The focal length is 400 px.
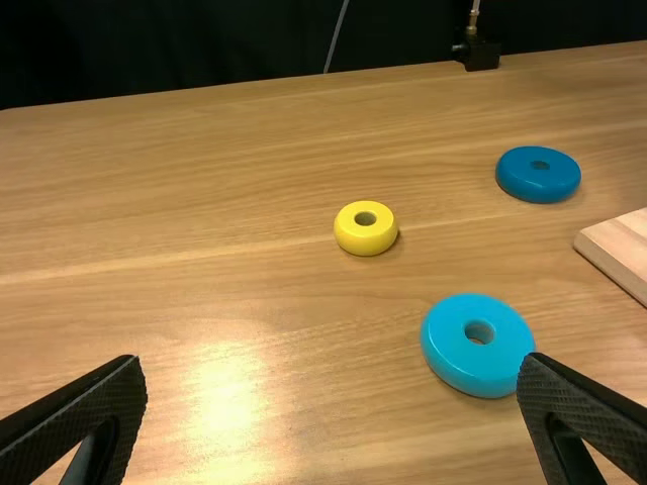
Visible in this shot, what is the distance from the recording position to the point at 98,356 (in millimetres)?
245

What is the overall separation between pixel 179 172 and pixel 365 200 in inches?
7.97

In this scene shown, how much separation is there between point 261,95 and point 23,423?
1.703 ft

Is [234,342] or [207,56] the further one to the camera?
[207,56]

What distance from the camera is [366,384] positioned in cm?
22.1

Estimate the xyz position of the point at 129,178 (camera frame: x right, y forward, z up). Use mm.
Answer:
(-199, 397, 63)

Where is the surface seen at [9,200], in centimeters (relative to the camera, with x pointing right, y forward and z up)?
(-30.9, 38.0, 3.9)

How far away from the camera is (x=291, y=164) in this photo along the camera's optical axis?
1.301 ft

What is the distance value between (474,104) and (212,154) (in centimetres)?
31.2

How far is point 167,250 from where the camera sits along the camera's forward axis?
314mm

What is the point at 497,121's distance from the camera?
0.437 metres

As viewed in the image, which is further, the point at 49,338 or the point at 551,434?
the point at 49,338

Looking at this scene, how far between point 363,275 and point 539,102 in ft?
1.142

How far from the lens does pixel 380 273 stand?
0.929ft

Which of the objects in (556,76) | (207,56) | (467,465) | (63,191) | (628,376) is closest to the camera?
(467,465)

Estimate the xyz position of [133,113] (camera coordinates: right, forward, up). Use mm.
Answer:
(-251, 510, 165)

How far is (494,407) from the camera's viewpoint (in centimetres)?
20.7

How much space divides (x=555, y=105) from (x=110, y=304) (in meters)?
0.499

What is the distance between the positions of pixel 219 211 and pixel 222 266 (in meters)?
0.068

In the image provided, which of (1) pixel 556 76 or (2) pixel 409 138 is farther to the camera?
(1) pixel 556 76

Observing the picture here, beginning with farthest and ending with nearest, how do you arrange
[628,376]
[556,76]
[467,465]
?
[556,76] → [628,376] → [467,465]

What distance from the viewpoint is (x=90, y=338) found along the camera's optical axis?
0.255 meters

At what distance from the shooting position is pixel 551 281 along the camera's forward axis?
26.8 cm
